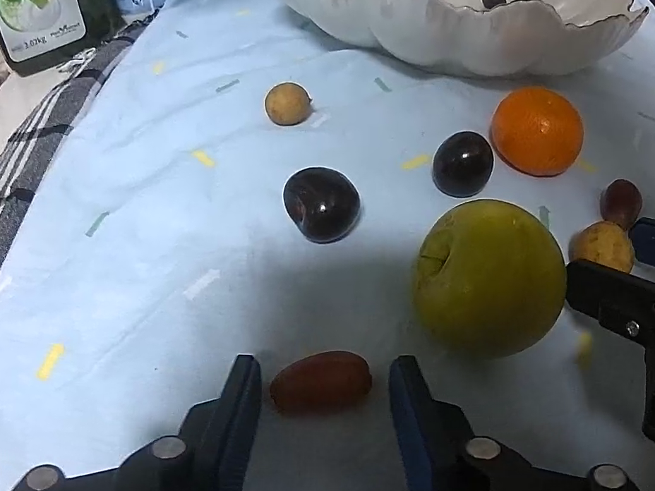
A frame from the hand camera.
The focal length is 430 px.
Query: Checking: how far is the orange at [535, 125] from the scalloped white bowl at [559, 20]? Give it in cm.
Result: around 6.2 centimeters
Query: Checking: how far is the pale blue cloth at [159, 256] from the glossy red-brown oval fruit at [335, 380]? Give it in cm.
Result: around 8.6 centimeters
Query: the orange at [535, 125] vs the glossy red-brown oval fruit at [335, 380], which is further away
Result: the orange
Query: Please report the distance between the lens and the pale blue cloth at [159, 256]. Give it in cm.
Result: around 15.9 centimeters
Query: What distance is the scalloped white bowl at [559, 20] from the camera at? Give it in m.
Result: around 0.167 meters
